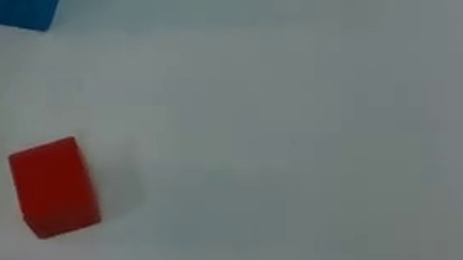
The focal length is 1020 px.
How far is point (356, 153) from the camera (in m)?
0.44
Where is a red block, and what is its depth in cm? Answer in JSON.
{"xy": [54, 185], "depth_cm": 42.2}
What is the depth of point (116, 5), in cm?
49.0
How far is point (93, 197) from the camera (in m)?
0.43
